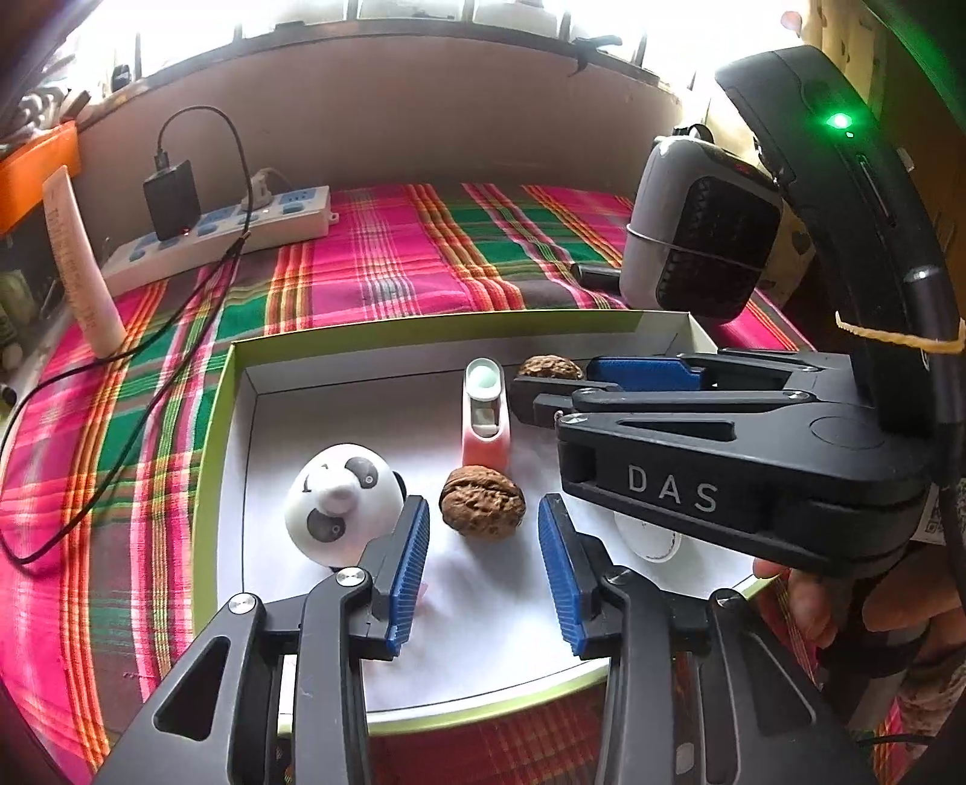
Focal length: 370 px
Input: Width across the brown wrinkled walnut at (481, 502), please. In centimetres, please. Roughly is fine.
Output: My estimate is 3 centimetres.
